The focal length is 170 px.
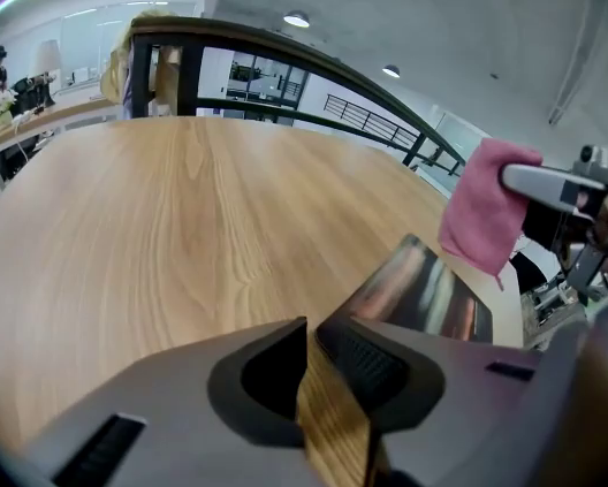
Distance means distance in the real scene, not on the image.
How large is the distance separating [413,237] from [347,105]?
22.727ft

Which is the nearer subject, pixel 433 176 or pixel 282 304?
pixel 282 304

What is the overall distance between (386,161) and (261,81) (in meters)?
6.065

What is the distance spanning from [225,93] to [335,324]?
637.5 cm

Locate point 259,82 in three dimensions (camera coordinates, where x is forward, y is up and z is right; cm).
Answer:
(406.6, 492.1, -146.9)

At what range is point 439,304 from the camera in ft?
0.545

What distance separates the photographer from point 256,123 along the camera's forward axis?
1.321ft

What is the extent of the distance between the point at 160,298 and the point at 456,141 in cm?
648.9

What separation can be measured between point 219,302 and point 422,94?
6502mm

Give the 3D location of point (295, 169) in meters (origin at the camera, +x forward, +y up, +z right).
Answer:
(0.277, 0.124, -0.016)

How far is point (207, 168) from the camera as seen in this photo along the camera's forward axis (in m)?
0.210

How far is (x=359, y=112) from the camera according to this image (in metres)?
4.893

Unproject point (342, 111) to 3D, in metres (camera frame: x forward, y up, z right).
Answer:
(5.158, 4.763, 1.324)

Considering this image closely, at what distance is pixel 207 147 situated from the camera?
0.248 meters

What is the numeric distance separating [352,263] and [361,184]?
0.694ft

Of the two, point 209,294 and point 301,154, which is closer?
point 209,294

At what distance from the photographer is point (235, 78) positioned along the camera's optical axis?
377.0 centimetres

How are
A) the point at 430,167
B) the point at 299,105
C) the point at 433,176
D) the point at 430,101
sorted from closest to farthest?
the point at 433,176
the point at 430,167
the point at 430,101
the point at 299,105

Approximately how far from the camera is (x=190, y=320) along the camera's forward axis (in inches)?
3.93

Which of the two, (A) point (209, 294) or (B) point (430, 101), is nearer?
(A) point (209, 294)

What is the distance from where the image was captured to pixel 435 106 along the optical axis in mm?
3397

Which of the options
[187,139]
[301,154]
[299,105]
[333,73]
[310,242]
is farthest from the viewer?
[299,105]

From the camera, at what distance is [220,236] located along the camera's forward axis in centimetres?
14.9
